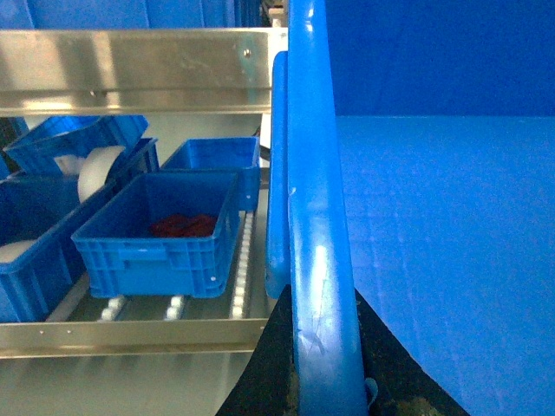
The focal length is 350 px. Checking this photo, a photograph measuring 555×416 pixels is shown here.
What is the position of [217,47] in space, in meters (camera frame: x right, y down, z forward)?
(-0.079, -0.196, 0.403)

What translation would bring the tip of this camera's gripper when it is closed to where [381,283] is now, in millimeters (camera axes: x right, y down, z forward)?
(59, 25, 147)

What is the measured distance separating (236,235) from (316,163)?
97.8 cm

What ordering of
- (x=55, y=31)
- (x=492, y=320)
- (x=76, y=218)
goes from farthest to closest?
(x=76, y=218) > (x=55, y=31) > (x=492, y=320)

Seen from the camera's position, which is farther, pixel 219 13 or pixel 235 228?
pixel 235 228

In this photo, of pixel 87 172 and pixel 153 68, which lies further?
pixel 87 172

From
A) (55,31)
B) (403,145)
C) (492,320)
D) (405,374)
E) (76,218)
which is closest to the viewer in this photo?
(405,374)

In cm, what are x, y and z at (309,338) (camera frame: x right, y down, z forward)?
(0.5, 2.5, 7.1)

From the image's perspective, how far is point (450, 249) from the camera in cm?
26.2

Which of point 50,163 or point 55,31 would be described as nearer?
point 55,31

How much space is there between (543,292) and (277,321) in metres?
0.246

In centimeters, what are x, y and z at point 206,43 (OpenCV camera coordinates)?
(-9.1, -19.9, 40.1)

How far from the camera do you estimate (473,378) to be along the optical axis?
21.5 cm

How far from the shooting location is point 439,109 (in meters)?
0.318

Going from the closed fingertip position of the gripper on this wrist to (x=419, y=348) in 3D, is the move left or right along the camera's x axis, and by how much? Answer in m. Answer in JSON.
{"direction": "right", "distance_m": 0.077}

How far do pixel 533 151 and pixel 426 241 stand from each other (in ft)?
0.463

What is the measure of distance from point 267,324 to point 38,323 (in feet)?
2.933

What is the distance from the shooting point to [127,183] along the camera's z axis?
111.5 cm

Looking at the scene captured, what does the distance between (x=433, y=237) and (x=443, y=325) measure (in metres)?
0.066

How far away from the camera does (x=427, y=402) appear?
6.3 cm

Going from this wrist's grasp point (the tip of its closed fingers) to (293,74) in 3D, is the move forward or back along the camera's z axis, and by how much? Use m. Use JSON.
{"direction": "forward", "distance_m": 0.024}

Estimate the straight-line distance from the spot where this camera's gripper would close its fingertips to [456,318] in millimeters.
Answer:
178

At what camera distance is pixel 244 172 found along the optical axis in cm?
115.8

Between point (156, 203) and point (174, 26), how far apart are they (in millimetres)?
766

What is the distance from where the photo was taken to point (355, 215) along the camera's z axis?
0.277 metres

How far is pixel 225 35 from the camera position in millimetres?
396

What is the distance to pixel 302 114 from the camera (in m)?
0.113
